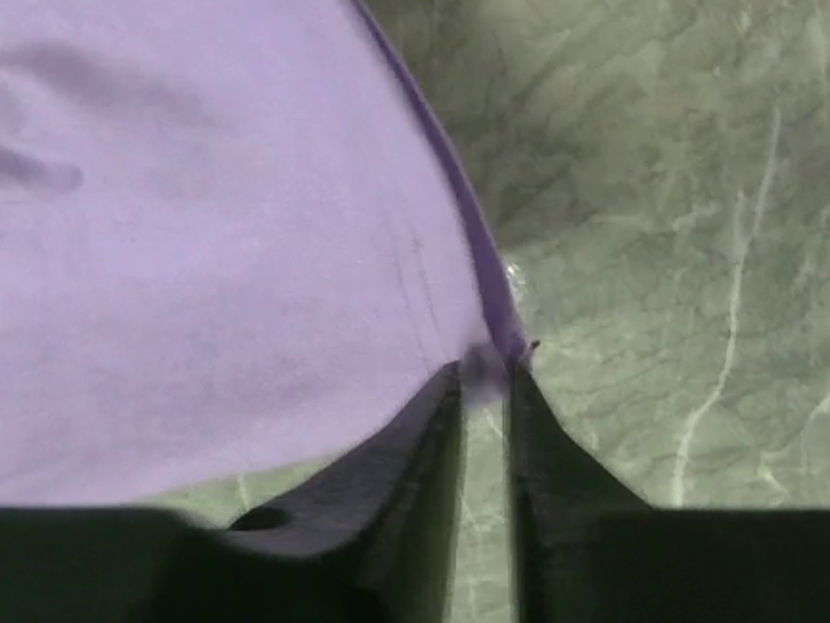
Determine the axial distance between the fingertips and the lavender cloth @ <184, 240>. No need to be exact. roughly 6 centimeters
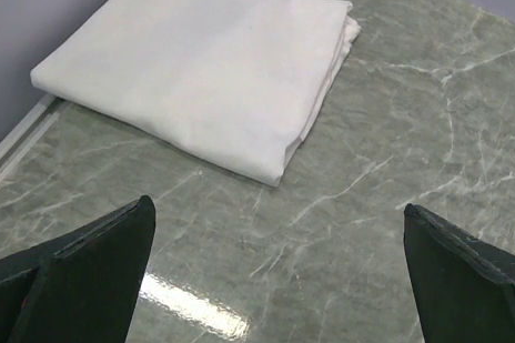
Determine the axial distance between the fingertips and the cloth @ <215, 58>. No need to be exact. roughly 25 centimeters
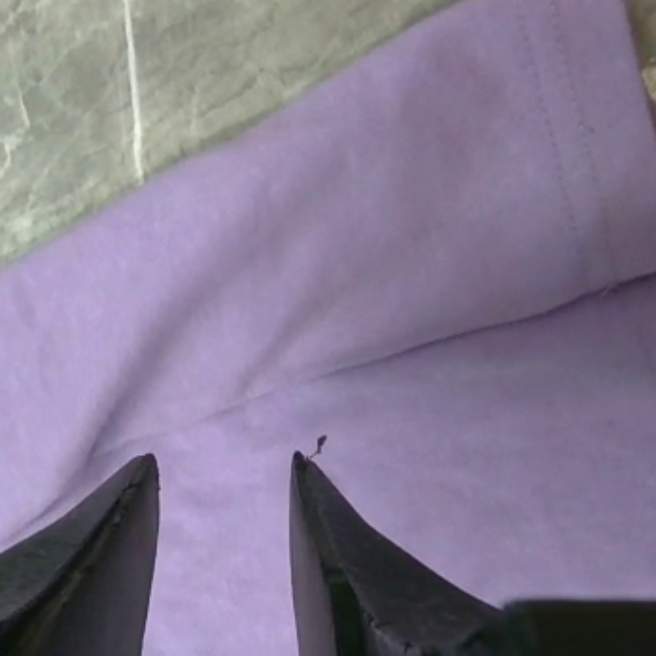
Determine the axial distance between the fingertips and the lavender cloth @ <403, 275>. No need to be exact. roughly 6 centimeters
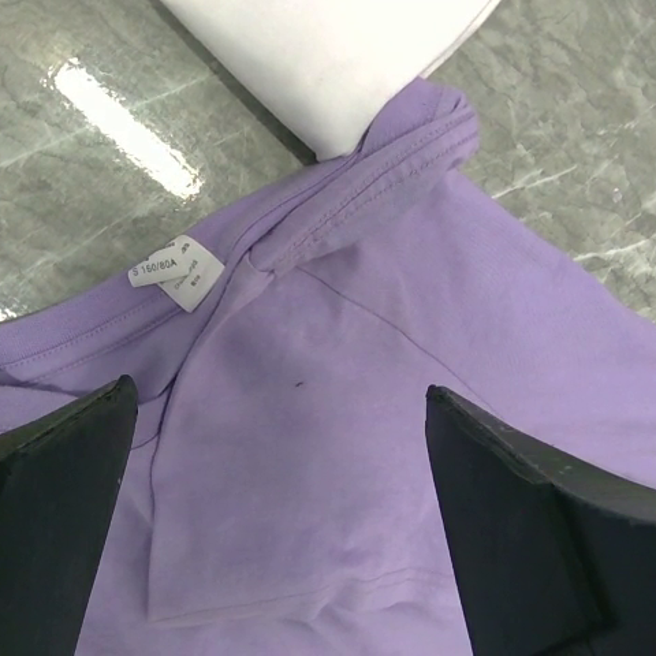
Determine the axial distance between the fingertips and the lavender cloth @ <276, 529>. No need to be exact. roughly 1 centimeter
